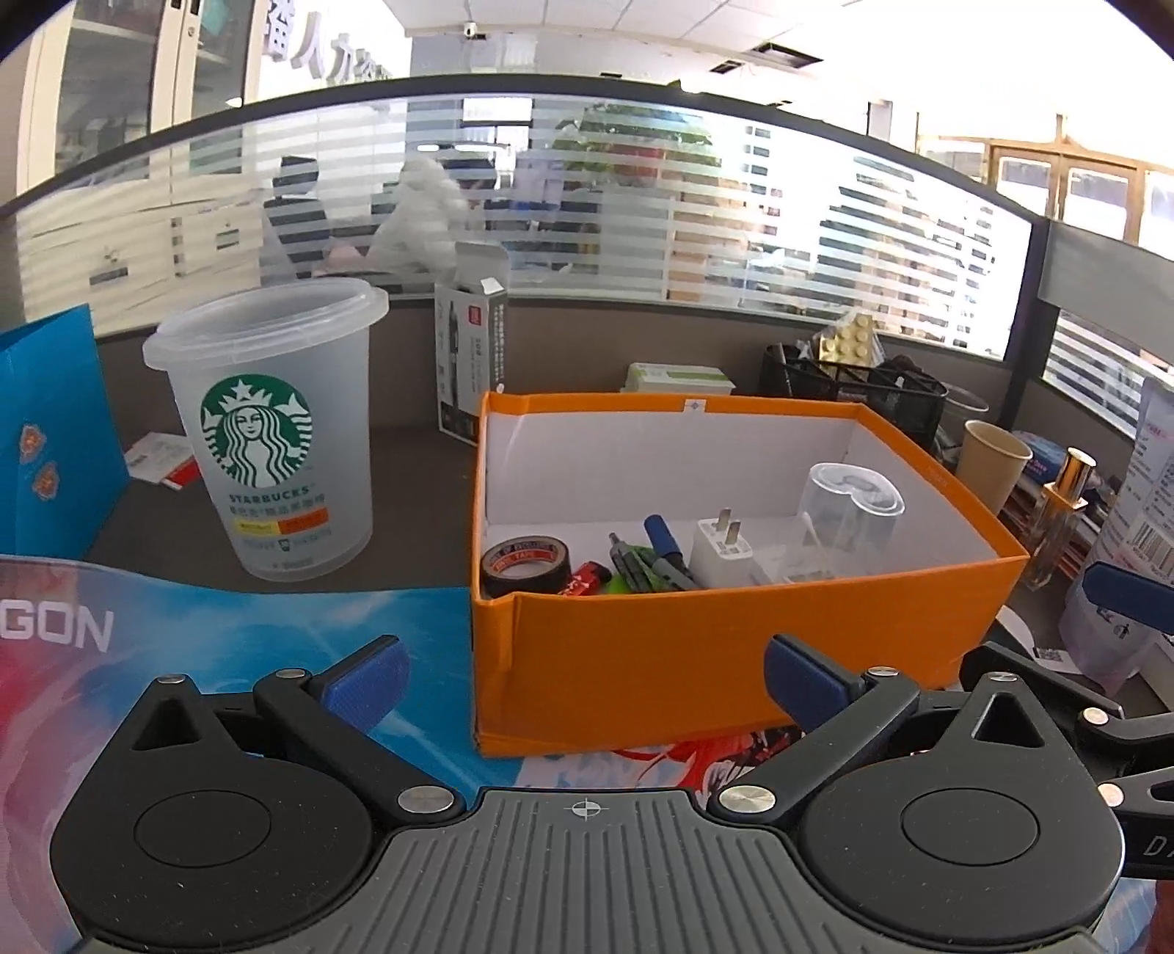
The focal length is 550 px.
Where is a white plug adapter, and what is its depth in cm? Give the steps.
Position in the image: (723, 551)
Edges: (693, 574), (749, 544)
Span in pixels = sqrt((749 - 693)**2 + (574 - 544)**2) = 64 px
Actual span ~ 3.8 cm
Depth = focal length * actual span / span in pixels = 550 * 3.8 / 64 = 32.7 cm
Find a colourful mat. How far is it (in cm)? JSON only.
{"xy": [221, 639], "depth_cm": 27.5}
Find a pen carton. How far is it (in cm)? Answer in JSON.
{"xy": [470, 368], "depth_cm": 46.3}
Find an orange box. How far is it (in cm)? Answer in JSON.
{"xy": [734, 646], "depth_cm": 21.0}
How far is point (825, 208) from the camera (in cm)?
46.5
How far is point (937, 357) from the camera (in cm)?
55.8
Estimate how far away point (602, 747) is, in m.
0.242
